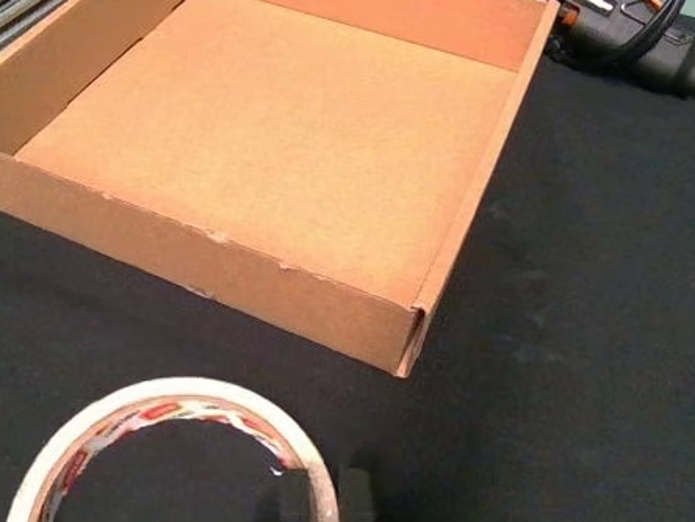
<question>What is the distance between pixel (611, 378) and the white tape at (166, 516), measured point to point?</question>
<answer>About 15 cm</answer>
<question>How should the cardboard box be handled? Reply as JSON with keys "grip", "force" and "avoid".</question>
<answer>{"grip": "pinch a side wall", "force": "gentle", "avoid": "crushing or tearing the cardboard"}</answer>
<question>the depth at the white tape at (166, 516)?</question>
<answer>About 17 cm</answer>
<question>Which sits in front relative to the camera, pixel (221, 485) or pixel (639, 85)?</question>
<answer>Pixel (221, 485)</answer>
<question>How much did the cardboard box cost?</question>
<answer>I can't tell the box's price from the photo.</answer>
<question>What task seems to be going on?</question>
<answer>Probably picking up or placing a tape roll</answer>
